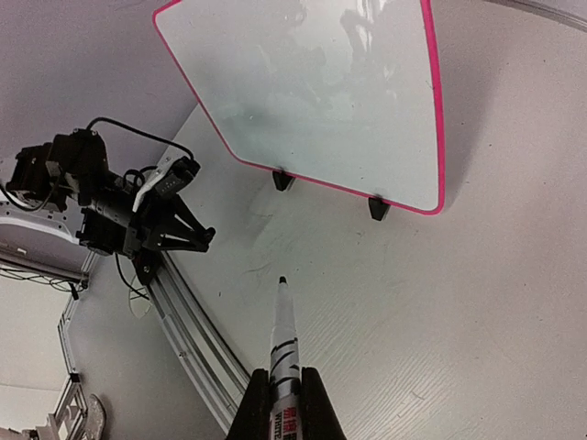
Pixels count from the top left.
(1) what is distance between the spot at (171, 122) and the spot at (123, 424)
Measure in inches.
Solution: That's roughly 28.3 inches.
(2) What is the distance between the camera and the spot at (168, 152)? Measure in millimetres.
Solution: It's 718 millimetres away.
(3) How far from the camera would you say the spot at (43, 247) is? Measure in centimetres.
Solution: Depth: 65.9 centimetres.
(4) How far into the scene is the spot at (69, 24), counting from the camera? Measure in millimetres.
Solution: 449 millimetres, roughly.
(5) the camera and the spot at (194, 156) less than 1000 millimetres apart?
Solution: yes
